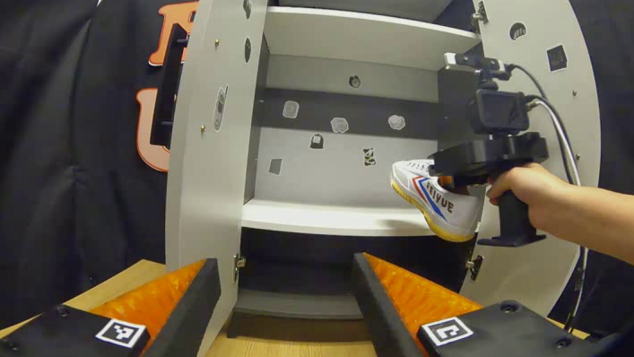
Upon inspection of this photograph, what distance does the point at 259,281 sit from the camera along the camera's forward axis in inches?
24.98

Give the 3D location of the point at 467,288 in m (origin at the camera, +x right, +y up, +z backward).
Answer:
(0.327, -0.283, -0.521)

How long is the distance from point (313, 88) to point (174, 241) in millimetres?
619

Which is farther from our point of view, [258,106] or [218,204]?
[258,106]

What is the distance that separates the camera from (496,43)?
0.430 metres

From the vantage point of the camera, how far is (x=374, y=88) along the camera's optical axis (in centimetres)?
73.6

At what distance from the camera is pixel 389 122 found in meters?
0.752

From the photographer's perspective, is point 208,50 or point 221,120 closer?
point 208,50

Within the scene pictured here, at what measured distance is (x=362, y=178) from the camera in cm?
77.3

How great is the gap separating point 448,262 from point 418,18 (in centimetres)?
75.2

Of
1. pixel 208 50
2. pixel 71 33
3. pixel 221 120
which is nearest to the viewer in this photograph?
pixel 208 50

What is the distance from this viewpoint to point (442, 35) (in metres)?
0.503

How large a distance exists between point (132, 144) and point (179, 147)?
745 mm

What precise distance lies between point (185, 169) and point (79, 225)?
0.808 meters

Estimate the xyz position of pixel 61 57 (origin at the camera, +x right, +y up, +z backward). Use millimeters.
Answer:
(-768, 372, -529)

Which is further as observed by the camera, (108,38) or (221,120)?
(108,38)

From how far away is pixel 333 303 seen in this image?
576 mm

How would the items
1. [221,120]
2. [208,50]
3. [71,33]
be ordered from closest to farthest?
[208,50] → [221,120] → [71,33]

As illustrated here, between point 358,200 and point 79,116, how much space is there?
88.5cm

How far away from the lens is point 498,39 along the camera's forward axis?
41.9cm

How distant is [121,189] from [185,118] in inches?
32.39

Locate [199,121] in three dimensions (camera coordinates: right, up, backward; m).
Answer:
(-0.105, 0.056, -0.237)

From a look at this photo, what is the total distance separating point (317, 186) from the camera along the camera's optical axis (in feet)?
2.531
